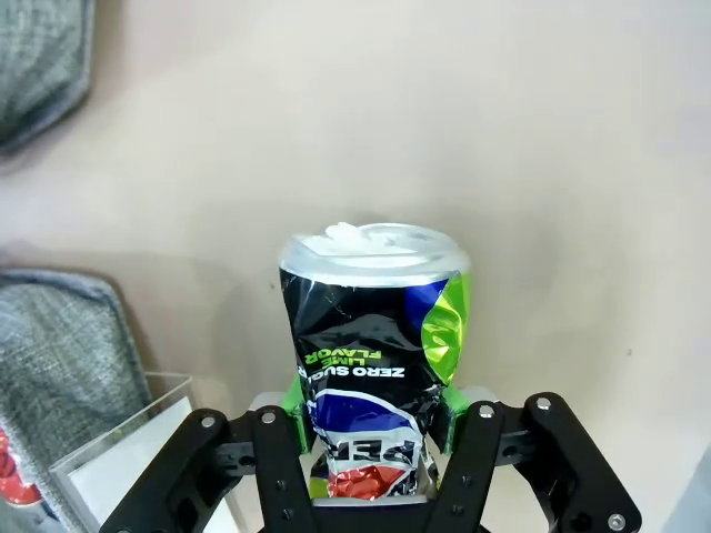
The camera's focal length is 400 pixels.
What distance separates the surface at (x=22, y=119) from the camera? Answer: 126 millimeters
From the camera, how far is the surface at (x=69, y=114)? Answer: 145 millimeters
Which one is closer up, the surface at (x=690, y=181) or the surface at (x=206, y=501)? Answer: the surface at (x=206, y=501)
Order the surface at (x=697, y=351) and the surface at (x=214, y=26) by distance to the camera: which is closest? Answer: the surface at (x=214, y=26)
